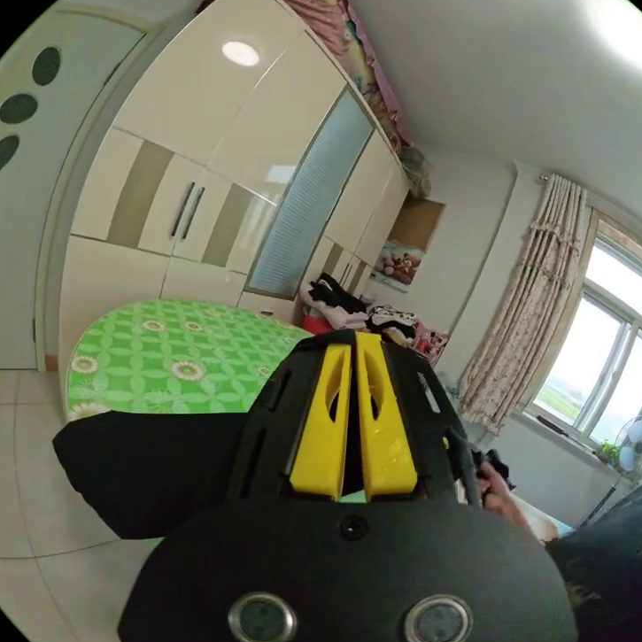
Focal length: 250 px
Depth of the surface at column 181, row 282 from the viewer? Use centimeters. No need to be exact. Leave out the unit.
128
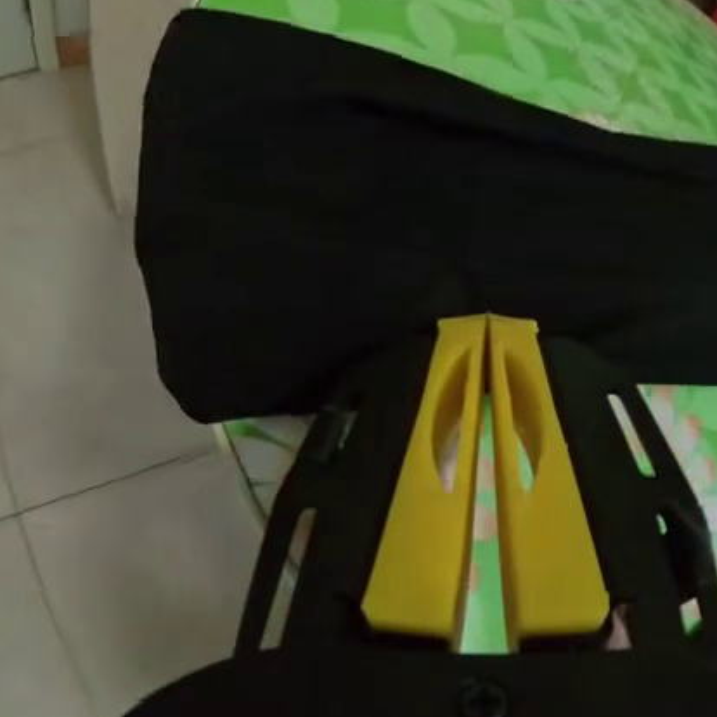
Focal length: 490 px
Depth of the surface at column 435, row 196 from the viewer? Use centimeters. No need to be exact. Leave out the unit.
24
